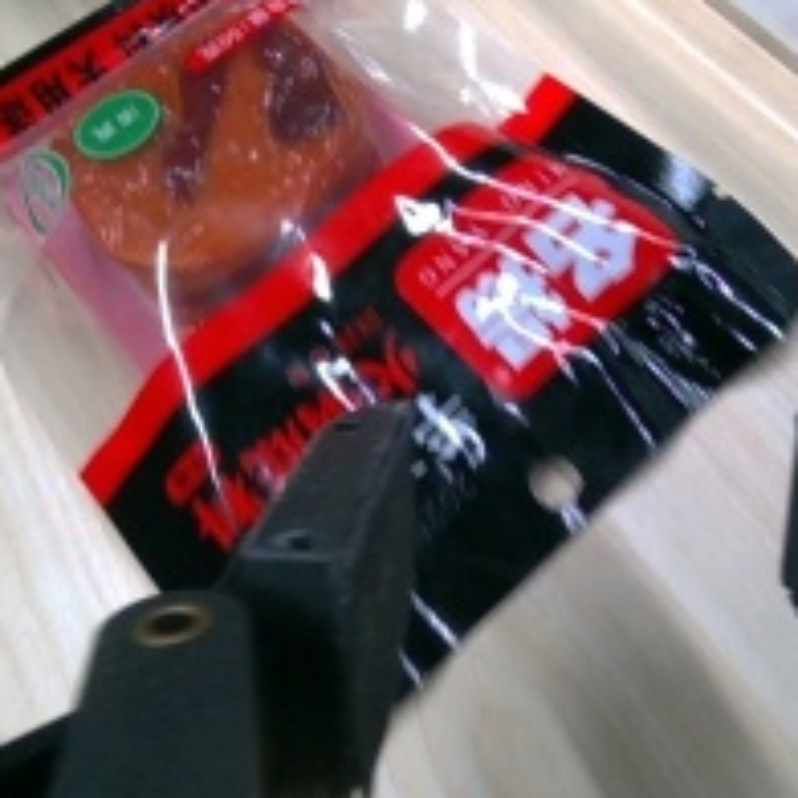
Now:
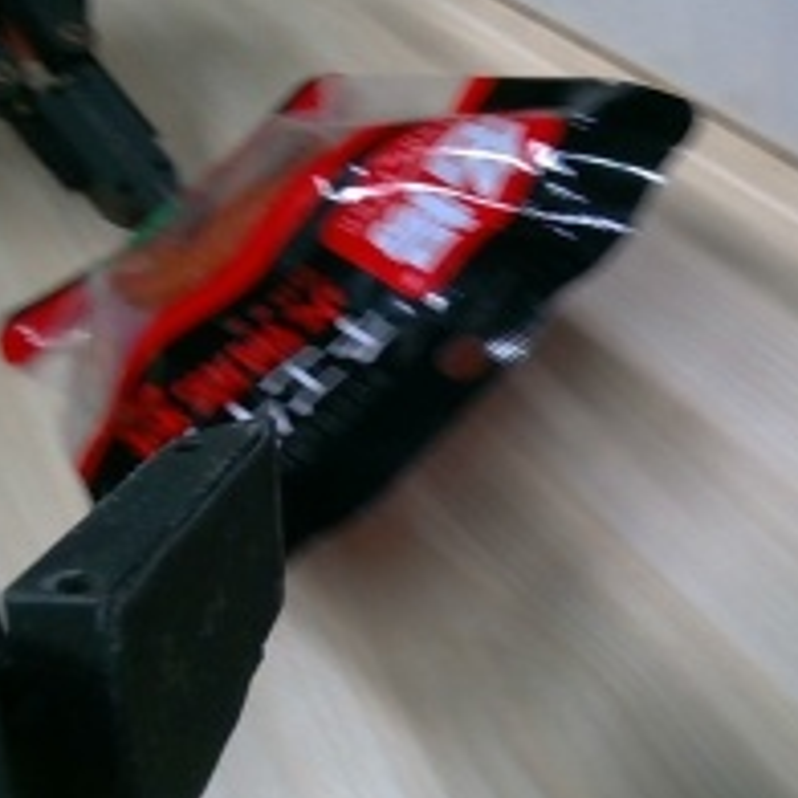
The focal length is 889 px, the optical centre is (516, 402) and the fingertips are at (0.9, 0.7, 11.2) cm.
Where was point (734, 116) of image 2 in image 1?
[791, 44]
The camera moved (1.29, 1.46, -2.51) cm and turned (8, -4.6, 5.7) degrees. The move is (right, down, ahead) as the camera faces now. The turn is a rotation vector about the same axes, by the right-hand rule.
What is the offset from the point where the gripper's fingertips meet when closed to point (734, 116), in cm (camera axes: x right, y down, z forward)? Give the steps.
Same point in image 1: (791, 44)
Lens distortion: small
With the camera's turn undone = (791, 44) rotated by (-8, 4.6, -5.7) degrees = (826, 146)
Shift in x = 826 - 734 = 92 px
Pixels from centre = 826 - 516 = 310 px
Depth = (focal length × move right - pixels from centre × move ahead) / shift = (889 × 1.29 - 310 × (-2.51)) / 92 = (1146.81 - (-778.1)) / 92 = 1924.91 / 92 = 20.9 cm
Right of the camera = (x - centre x) × depth / focal length = (734 - 516) × 20.9 / 889 = 5.1 cm
Down from the camera = (y - centre y) × depth / focal length = (116 - 402) × 20.9 / 889 = -6.7 cm
Offset = (right, down, depth) - fingertips = (5.1, -6.7, 20.9) - (0.9, 0.7, 11.2) = (4.2, -7.4, 9.7) cm
Between the fingers? no
